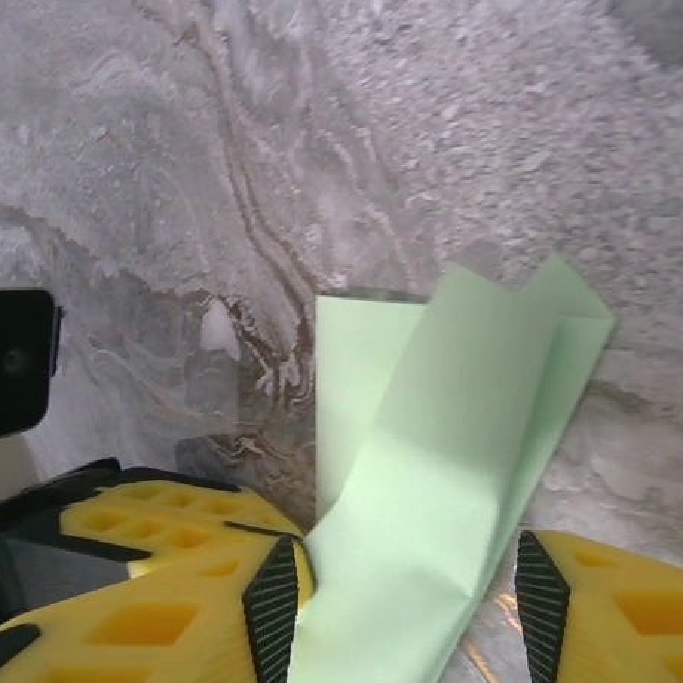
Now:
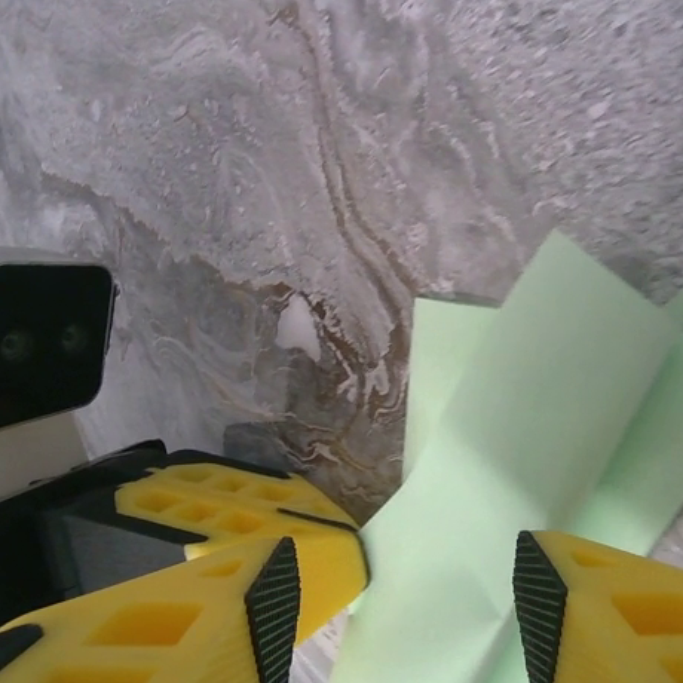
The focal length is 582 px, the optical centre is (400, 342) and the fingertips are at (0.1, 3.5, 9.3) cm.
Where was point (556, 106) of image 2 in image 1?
[417, 110]
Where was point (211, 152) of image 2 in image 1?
[131, 168]
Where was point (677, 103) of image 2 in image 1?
[511, 103]
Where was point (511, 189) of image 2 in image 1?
[387, 187]
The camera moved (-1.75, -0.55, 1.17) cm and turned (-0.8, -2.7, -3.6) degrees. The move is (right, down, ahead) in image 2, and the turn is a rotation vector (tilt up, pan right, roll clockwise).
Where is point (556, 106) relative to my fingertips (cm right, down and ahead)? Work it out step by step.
Match in image 1: (417, 110)
Lens distortion: small
Without the rotation = (417, 110) rotated by (0.8, 2.7, 3.6) degrees = (460, 102)
Shift in x = 460 - 556 = -96 px
Pixels from centre = 460 - 400 = 60 px
Depth = (focal length · move right - pixels from centre · move ahead) / shift = (582 · (-1.75) - 60 · 1.17) / (-96) = (-1018.5 - 70.2) / (-96) = -1088.7 / (-96) = 11.3 cm
Right of the camera = (x - centre x) · depth / focal length = (556 - 400) · 11.3 / 582 = 3.0 cm
Down from the camera = (y - centre y) · depth / focal length = (106 - 342) · 11.3 / 582 = -4.6 cm
From the fingertips = (right, down, depth) - fingertips = (3.0, -4.6, 11.3) - (0.1, 3.5, 9.3) = (2.9, -8.1, 2.0) cm
Between the fingers? no
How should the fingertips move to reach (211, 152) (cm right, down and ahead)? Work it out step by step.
Match in image 1: (131, 168)
Lens distortion: small
Without the rotation = (131, 168) rotated by (0.8, 2.7, 3.6) degrees = (174, 147)
Shift in x = 174 - 211 = -37 px
Pixels from centre = 174 - 400 = -226 px
Depth = (focal length · move right - pixels from centre · move ahead) / shift = (582 · (-1.75) - (-226) · 1.17) / (-37) = (-1018.5 - (-264.42)) / (-37) = -754.08 / (-37) = 20.4 cm
Right of the camera = (x - centre x) · depth / focal length = (211 - 400) · 20.4 / 582 = -6.6 cm
Down from the camera = (y - centre y) · depth / focal length = (152 - 342) · 20.4 / 582 = -6.7 cm
From the fingertips = (right, down, depth) - fingertips = (-6.6, -6.7, 20.4) - (0.1, 3.5, 9.3) = (-6.7, -10.2, 11.1) cm
Between the fingers? no
